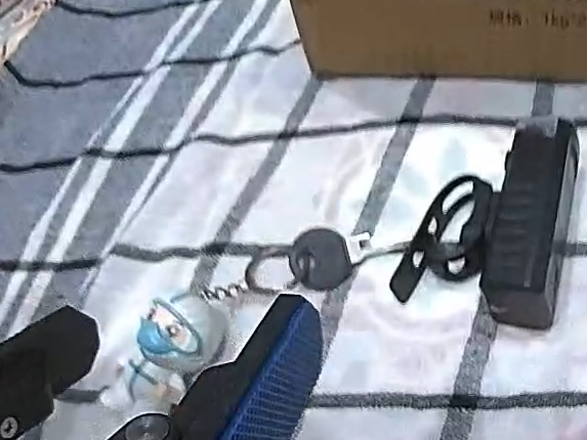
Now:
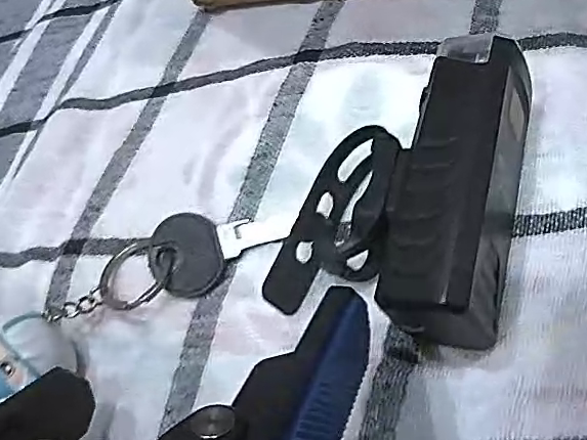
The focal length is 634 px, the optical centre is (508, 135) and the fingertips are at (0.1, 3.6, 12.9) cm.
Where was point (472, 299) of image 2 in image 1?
[545, 292]
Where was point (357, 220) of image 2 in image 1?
[463, 238]
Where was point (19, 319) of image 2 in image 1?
[181, 297]
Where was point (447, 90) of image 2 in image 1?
[525, 154]
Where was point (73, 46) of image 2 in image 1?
[196, 91]
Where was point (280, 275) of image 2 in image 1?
[401, 275]
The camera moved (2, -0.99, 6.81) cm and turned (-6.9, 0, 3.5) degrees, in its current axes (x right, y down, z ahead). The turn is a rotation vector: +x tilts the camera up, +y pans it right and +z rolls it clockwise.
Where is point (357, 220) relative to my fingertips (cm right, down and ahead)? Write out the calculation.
Match in image 1: (463, 238)
Lens distortion: small
Corrected for the turn = (463, 238) rotated by (6.9, 0, -3.5) degrees = (468, 163)
Disparity in x = 468 - 357 = 111 px
Pixels from centre = 468 - 508 = -40 px
Depth = (focal length * move right - pixels from centre * move ahead) / disparity = (634 * 2 - (-40) * 6.81) / 111 = (1268 - (-272.4)) / 111 = 1540.4 / 111 = 13.9 cm
Right of the camera = (x - centre x) * depth / focal length = (357 - 508) * 13.9 / 634 = -3.3 cm
Down from the camera = (y - centre y) * depth / focal length = (220 - 135) * 13.9 / 634 = 1.9 cm
Offset = (right, down, depth) - fingertips = (-3.3, 1.9, 13.9) - (0.1, 3.6, 12.9) = (-3.4, -1.7, 1.0) cm
If I closed now, would that point be between the fingertips? maybe
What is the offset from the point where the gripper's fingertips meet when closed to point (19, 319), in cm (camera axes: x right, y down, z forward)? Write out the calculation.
Match in image 1: (181, 297)
Lens distortion: too large to triangulate
Estimated depth ~ 11.8 cm
Right of the camera ~ -12.2 cm
Down from the camera ~ 4.6 cm
Offset = (right, down, depth) - fingertips = (-12.2, 4.6, 11.8) - (0.1, 3.6, 12.9) = (-12.3, 1.0, -1.1) cm
If I closed now, would that point be between the fingertips? no
